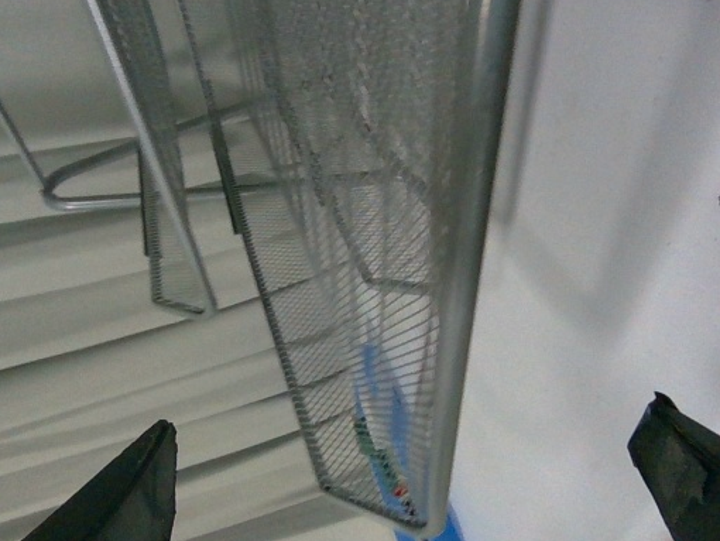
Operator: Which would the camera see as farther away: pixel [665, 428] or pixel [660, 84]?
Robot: pixel [660, 84]
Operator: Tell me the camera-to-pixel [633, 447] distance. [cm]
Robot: ~10.6 centimeters
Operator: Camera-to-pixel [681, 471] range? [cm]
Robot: ~9.0 centimeters
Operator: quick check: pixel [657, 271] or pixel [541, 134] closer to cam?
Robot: pixel [657, 271]
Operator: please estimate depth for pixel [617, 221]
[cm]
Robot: ~20.9 centimeters
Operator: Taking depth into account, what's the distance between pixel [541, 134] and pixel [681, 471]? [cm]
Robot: ~18.3 centimeters
